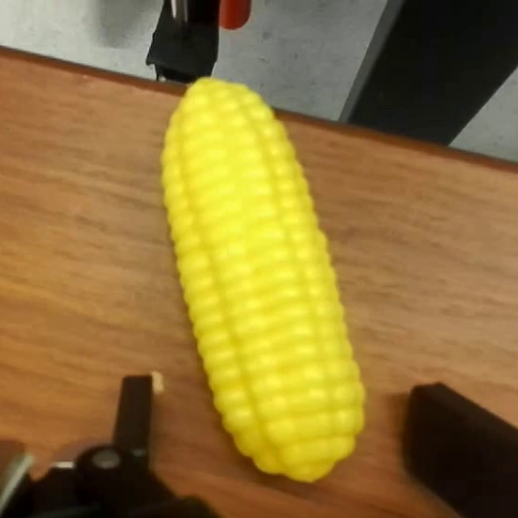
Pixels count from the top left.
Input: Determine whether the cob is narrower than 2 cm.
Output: no
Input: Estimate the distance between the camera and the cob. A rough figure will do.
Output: Around 15 cm.
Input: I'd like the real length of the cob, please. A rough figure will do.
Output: It's 10 cm long.
